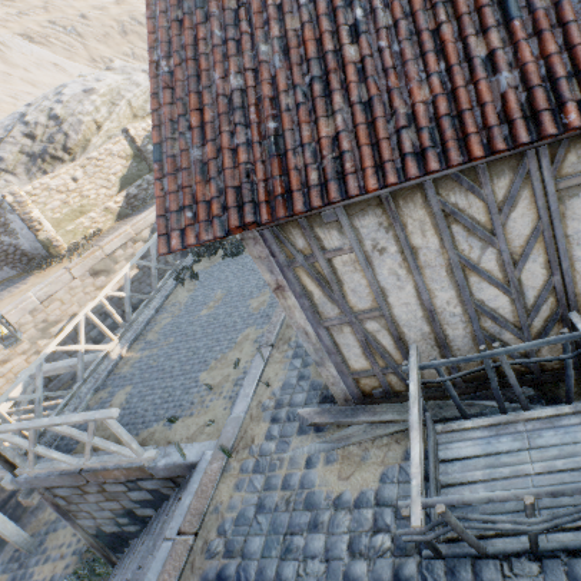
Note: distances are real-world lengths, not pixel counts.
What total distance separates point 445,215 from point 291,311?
2.12 meters

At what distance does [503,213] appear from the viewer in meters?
3.94

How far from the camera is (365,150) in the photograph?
4042 mm

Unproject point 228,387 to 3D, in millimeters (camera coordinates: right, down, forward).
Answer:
(-973, 1561, 7864)

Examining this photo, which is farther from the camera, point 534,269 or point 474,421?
point 474,421

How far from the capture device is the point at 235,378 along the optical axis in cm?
796

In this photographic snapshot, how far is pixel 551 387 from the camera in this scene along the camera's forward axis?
4.98 metres

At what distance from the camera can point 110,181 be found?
22325 millimetres

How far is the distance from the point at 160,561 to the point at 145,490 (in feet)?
7.80

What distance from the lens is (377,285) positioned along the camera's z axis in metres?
4.83

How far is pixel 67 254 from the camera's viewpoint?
19919 mm

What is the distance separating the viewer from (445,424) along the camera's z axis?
16.7 ft

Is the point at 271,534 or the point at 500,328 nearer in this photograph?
the point at 500,328

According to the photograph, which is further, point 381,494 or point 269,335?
point 269,335

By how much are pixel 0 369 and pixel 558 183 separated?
1854 cm

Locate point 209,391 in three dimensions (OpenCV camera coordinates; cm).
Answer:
(-129, 165, 801)

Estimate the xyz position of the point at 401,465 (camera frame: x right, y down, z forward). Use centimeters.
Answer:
(127, 195, 518)

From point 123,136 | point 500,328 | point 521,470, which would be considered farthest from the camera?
point 123,136

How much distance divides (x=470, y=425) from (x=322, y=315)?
2.02 metres

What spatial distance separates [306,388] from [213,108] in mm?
4082

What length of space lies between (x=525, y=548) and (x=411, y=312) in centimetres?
233

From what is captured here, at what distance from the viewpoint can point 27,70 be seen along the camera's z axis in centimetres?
7528

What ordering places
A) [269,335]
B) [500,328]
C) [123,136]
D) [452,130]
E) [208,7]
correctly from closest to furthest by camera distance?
[452,130] → [500,328] → [208,7] → [269,335] → [123,136]
